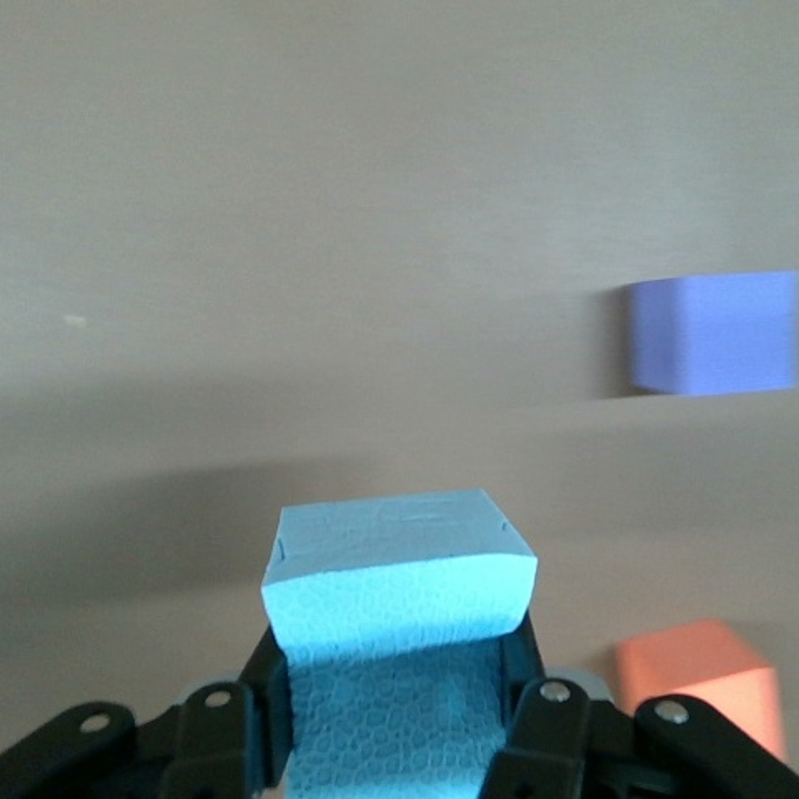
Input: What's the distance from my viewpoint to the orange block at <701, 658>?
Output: Its depth is about 38.0 centimeters.
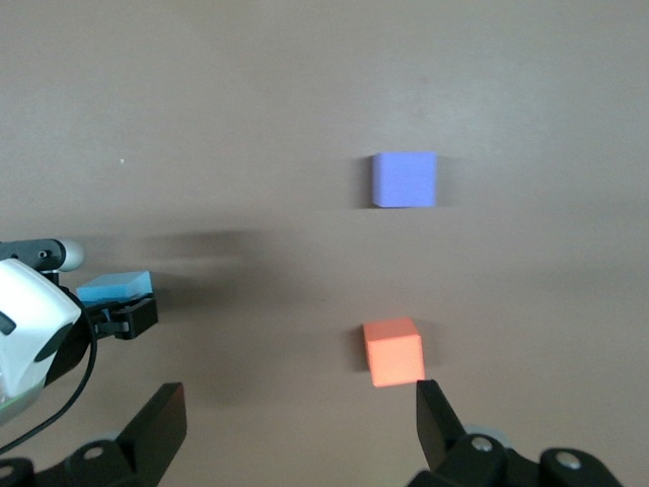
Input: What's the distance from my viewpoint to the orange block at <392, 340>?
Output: Its depth is about 47.1 centimeters.
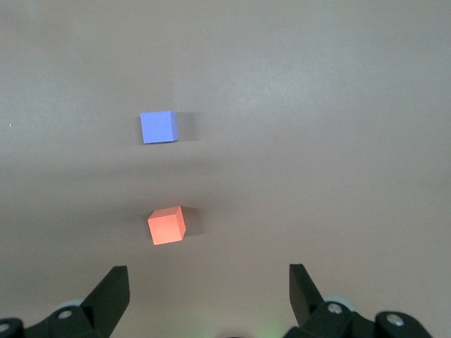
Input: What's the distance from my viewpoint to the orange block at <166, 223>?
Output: Its depth is about 57.8 centimeters.
